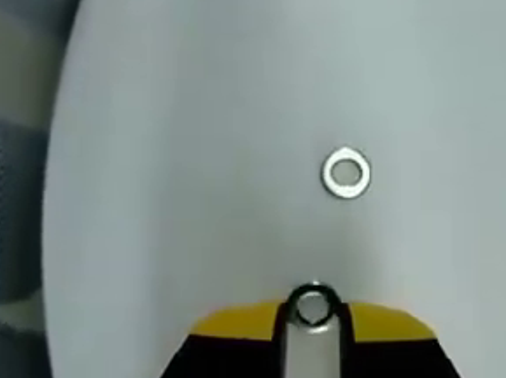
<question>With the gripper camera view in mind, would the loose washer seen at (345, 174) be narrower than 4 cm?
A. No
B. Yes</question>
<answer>B</answer>
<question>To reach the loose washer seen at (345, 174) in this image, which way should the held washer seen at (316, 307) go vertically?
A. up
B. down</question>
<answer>A</answer>
